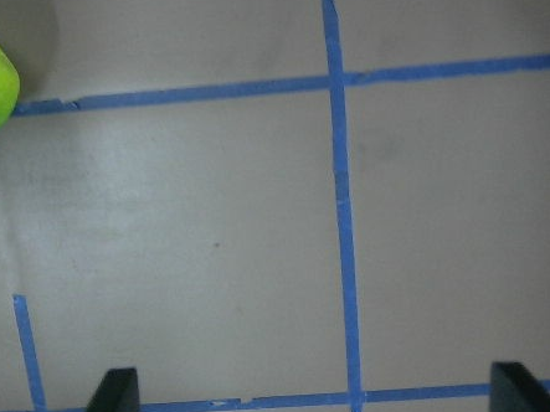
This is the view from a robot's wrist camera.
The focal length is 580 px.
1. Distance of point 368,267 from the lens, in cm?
roughly 42.3 centimetres
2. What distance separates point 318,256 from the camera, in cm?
roughly 42.1 centimetres
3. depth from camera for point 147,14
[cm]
roughly 37.5 centimetres
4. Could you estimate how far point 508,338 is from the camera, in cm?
roughly 43.7 centimetres
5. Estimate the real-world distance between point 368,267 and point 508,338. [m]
roughly 0.119 metres
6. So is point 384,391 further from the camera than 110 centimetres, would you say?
no
